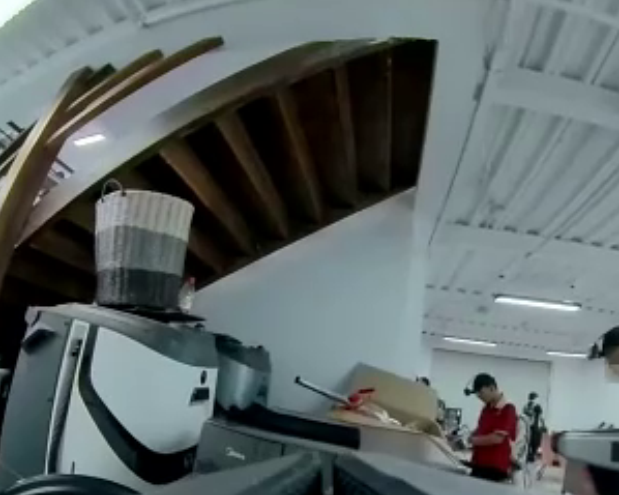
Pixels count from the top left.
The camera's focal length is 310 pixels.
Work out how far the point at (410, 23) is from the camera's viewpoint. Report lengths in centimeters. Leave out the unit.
117.0
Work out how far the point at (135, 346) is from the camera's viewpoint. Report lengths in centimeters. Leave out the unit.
84.2
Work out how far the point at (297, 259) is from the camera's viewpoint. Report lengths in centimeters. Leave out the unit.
236.9
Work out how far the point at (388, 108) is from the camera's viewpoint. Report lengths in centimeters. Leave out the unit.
165.6
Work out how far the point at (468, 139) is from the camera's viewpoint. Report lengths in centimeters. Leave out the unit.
167.8
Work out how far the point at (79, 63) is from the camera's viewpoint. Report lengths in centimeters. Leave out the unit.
153.3
